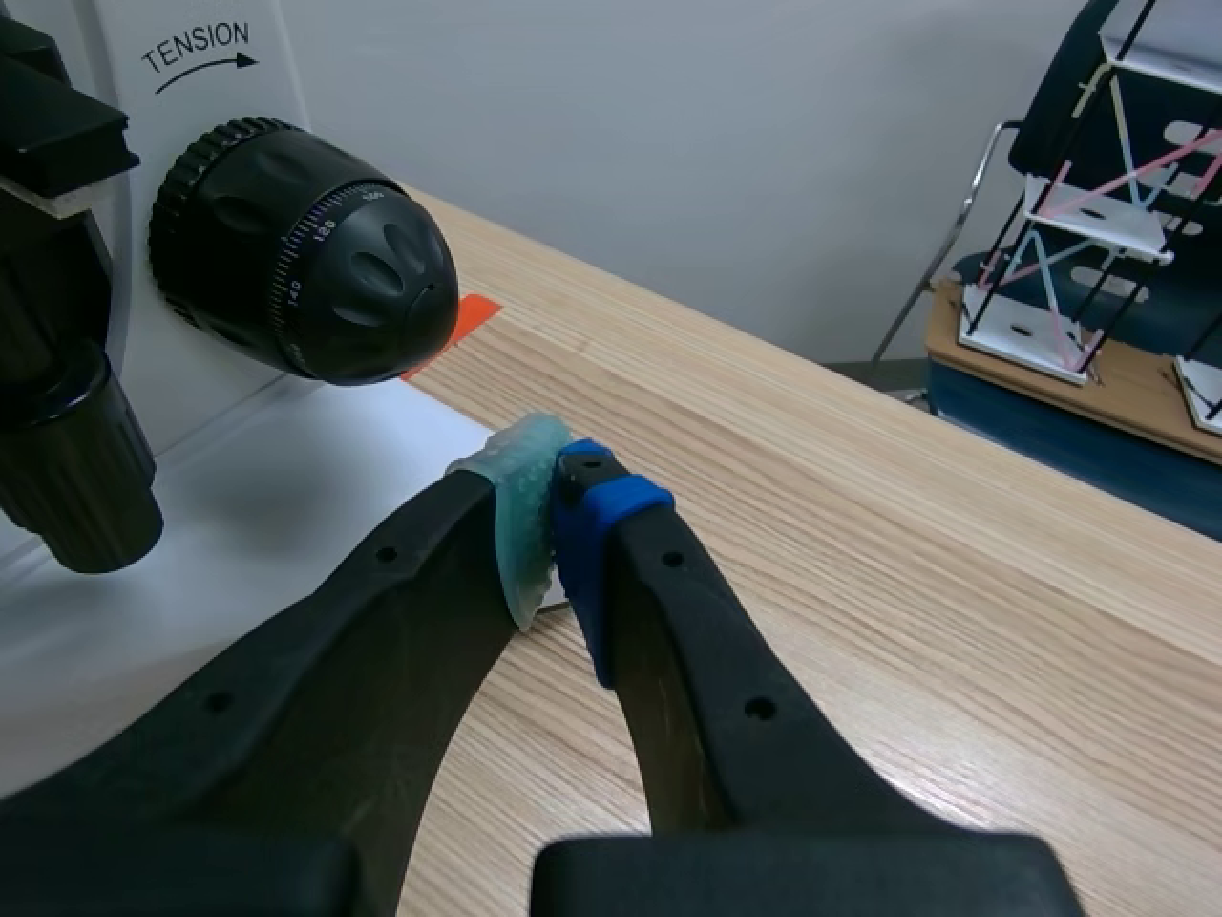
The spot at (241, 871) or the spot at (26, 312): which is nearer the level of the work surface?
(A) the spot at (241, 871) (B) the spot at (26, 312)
B
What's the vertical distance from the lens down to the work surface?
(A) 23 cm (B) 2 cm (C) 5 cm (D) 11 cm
A
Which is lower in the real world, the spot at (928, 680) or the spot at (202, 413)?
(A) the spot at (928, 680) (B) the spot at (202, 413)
A
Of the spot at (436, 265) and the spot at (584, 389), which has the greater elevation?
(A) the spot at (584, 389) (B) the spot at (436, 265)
B
